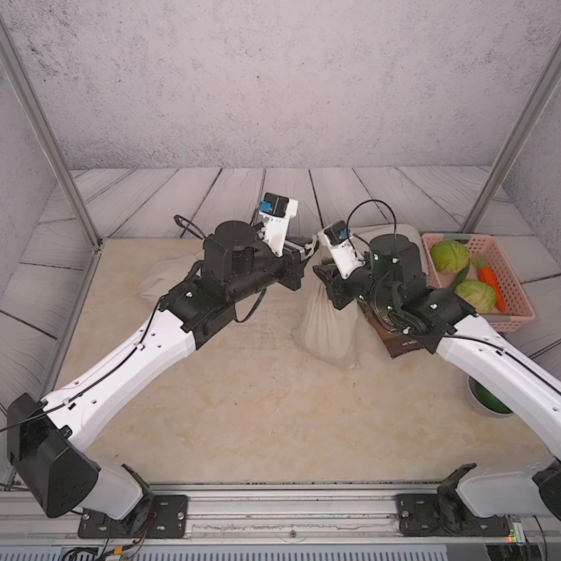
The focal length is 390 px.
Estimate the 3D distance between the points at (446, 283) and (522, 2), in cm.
66.3
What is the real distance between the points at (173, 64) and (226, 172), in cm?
30.4
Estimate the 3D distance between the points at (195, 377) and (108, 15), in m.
0.811
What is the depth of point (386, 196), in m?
1.156
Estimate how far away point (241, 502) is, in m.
0.773
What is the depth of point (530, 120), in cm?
94.3
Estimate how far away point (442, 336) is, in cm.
51.2
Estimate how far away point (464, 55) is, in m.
0.865
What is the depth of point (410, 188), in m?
1.138
